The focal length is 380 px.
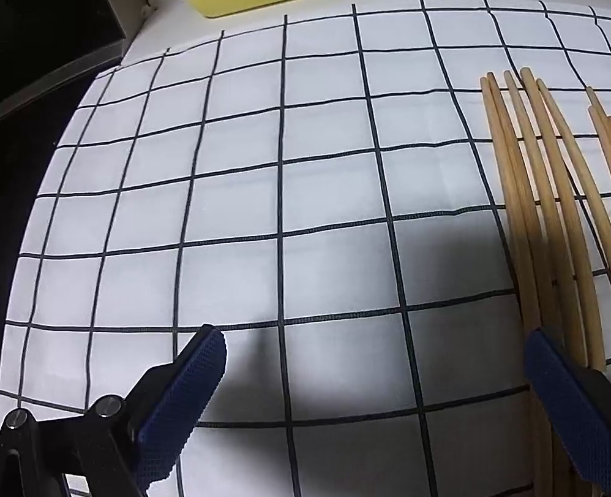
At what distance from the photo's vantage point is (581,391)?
0.07 m

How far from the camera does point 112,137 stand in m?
0.21

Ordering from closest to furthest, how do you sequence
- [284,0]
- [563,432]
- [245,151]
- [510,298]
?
1. [563,432]
2. [510,298]
3. [245,151]
4. [284,0]

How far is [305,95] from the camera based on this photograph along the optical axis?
0.20m

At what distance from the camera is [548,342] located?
86 mm

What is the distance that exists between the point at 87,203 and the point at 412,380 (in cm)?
18.9

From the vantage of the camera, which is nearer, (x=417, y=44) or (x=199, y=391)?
(x=199, y=391)

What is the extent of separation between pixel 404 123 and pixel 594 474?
0.555ft

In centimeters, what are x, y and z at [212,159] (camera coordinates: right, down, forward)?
(-4.9, -4.5, 18.8)

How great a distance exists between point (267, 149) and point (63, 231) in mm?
127

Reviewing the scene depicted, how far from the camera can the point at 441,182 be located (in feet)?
0.52

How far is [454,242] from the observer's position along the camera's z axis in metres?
0.14

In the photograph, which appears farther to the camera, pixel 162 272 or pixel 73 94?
pixel 73 94

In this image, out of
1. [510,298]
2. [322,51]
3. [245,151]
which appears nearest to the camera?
[510,298]

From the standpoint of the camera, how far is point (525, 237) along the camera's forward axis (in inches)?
5.37

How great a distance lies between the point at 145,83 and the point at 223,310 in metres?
0.18

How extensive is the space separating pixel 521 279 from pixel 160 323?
0.15 m

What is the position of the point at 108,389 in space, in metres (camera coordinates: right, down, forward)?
(-0.089, 0.062, 0.141)

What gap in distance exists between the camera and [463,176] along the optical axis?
0.16 metres

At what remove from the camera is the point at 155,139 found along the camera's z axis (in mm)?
203

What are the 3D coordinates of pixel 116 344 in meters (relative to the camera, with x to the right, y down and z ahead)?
(-0.086, 0.043, 0.151)

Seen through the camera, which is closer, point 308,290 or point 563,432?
point 563,432

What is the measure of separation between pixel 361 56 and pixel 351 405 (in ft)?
0.61
